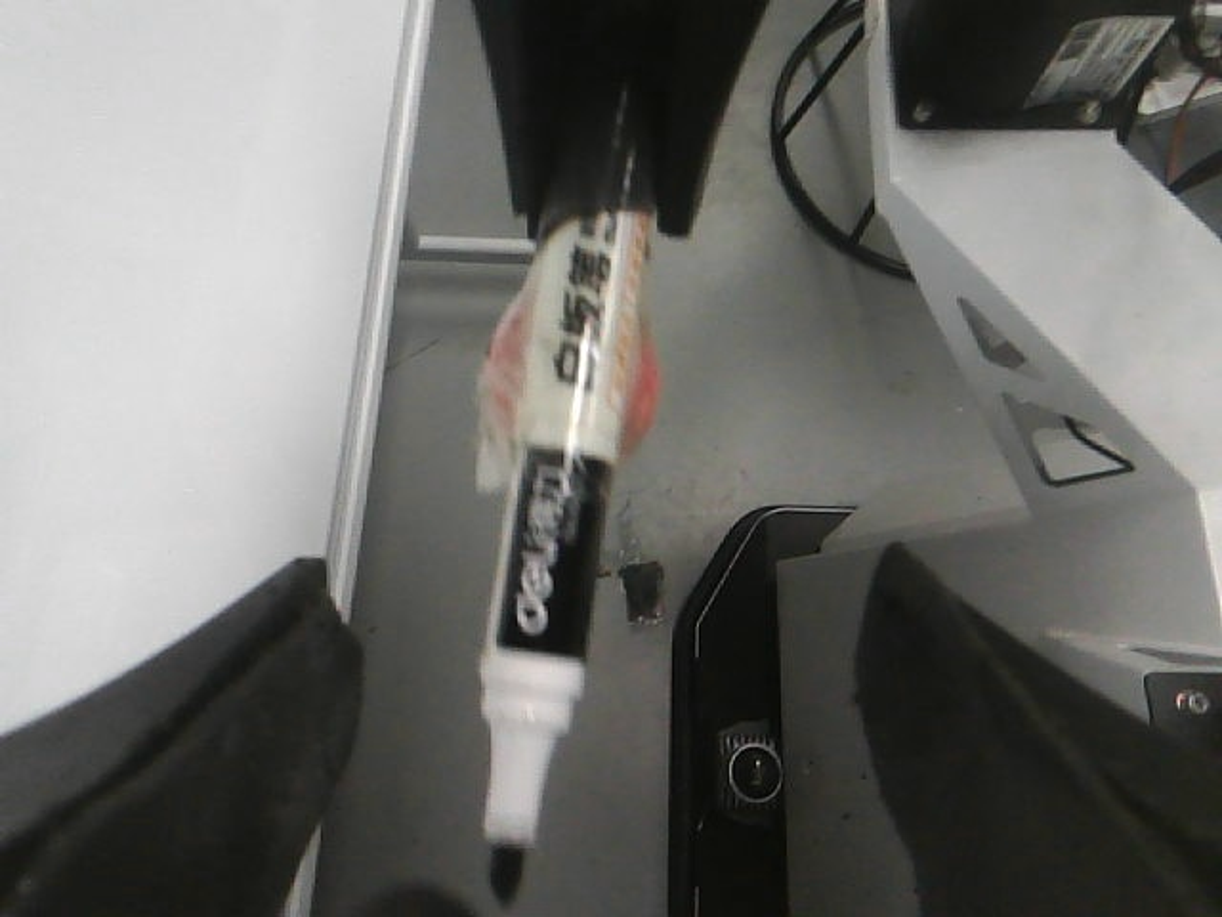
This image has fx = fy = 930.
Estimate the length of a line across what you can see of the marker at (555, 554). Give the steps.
Actual size ≈ 1.2 cm
Opposite edges: (500, 547), (598, 560)
Size in the image = √((598 − 500)² + (560 − 547)²) = 99 px
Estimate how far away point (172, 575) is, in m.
0.353
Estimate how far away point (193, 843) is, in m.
0.076
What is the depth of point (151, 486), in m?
0.350
